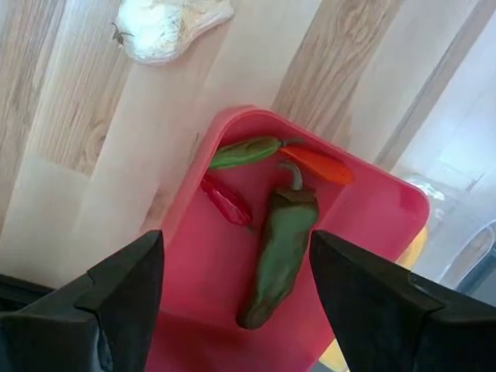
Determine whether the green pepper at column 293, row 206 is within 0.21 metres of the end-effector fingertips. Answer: yep
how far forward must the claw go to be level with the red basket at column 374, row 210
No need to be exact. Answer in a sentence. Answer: In the pointing direction, the distance still to close between the jaws and the red basket is 0.10 metres.
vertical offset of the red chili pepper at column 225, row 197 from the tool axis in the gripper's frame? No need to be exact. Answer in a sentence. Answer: The gripper's vertical error to the red chili pepper at column 225, row 197, expressed in its own frame, is 0.03 metres down.
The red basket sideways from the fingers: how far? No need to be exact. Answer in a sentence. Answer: The left-right offset of the red basket with respect to the end effector is 0.10 metres right.
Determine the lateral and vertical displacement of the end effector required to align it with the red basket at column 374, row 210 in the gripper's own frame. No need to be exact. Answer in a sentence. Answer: To line the gripper up with the red basket at column 374, row 210 in its own frame, it should move 0.10 metres right and 0.03 metres down.
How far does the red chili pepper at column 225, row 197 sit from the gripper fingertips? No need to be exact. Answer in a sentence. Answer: From the fingertips, the distance to the red chili pepper at column 225, row 197 comes to 0.12 metres.
